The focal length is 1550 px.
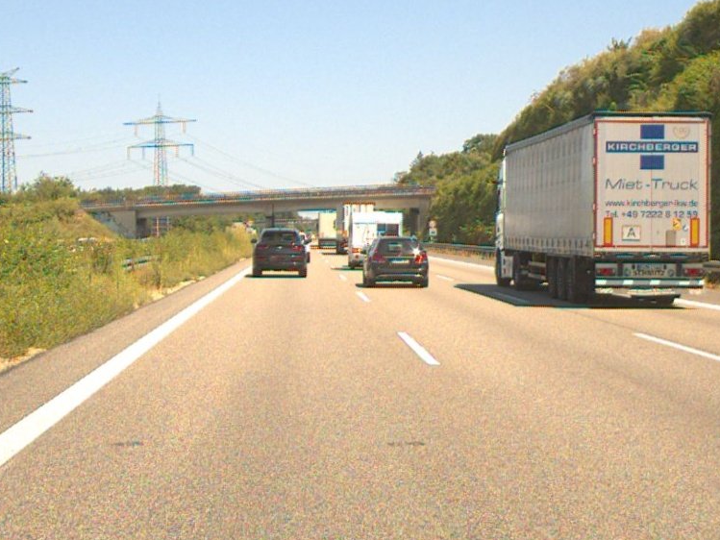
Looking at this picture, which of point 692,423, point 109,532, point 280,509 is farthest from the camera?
point 692,423

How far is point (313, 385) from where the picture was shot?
1617 cm

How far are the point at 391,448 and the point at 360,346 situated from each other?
1035cm

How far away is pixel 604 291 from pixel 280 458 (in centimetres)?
2477

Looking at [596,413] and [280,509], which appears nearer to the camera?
[280,509]

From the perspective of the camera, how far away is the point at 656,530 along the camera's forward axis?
26.9ft

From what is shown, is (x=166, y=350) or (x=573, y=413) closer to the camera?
(x=573, y=413)

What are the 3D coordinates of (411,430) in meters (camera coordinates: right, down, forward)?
(0.41, 1.22, 12.33)

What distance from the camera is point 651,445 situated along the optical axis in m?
11.6

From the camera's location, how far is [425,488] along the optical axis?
31.4 ft

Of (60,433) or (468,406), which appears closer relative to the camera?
(60,433)

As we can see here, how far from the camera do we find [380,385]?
16044mm

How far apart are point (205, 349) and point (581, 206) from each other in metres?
16.0

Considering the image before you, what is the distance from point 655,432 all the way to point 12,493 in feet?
17.8

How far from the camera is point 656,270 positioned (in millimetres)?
32534

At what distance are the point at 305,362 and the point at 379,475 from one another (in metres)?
8.93

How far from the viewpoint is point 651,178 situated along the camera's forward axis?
106 ft

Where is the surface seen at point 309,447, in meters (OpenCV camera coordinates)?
(-0.37, 1.24, 11.39)

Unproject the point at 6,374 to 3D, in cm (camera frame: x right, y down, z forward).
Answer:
(-385, 108, 1685)

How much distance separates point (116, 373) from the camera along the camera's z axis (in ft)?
56.7

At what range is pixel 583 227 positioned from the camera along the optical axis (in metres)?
34.8

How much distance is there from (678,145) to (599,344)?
37.0 feet

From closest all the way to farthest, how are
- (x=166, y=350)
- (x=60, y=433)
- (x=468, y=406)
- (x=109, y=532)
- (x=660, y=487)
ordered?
(x=109, y=532) < (x=660, y=487) < (x=60, y=433) < (x=468, y=406) < (x=166, y=350)
